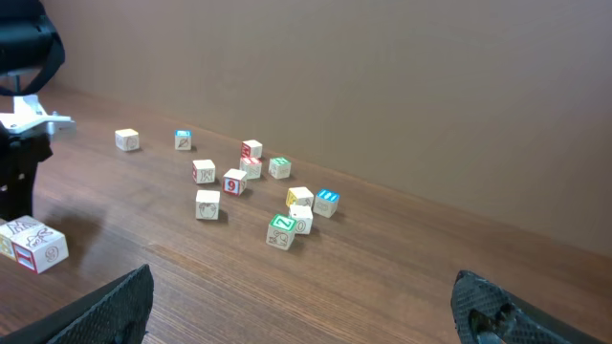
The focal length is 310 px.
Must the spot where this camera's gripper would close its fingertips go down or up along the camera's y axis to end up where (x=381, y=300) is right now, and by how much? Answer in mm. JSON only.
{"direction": "down", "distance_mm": 110}

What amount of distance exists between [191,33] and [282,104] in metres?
0.26

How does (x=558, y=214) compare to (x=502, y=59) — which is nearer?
(x=502, y=59)

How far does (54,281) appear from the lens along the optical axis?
11.49 inches

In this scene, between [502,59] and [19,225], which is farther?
[502,59]

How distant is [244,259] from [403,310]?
0.614ft

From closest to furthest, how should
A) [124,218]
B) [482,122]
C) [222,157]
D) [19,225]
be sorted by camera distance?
[19,225]
[124,218]
[482,122]
[222,157]

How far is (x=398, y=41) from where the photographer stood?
0.53 m

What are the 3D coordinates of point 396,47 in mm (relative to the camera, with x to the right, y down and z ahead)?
(161, -214, 535)

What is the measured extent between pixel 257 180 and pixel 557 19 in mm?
519

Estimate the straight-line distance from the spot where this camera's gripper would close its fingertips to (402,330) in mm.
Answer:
272

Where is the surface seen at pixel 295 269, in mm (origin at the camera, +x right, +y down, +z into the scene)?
(-10, 117, 365)

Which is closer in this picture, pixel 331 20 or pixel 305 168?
pixel 331 20

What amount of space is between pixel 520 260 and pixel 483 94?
10.63 inches

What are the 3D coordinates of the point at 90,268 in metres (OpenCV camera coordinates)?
(-0.216, 0.100, 0.311)

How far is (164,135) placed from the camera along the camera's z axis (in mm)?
666

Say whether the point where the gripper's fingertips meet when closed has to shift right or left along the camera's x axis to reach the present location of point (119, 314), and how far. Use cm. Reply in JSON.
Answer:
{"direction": "left", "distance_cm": 4.6}

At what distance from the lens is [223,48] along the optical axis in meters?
0.66

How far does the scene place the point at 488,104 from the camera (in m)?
0.52

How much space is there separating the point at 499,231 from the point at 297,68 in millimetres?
476

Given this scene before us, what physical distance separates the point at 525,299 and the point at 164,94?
0.80 m

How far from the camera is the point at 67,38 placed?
2.636ft

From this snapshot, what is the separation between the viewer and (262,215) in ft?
1.49

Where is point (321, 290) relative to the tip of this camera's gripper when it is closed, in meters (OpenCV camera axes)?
(0.021, 0.098, 0.248)

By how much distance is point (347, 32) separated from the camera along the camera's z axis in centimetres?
55.6

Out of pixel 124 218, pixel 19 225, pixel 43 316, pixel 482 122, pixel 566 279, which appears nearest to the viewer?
pixel 43 316

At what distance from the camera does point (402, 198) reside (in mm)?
593
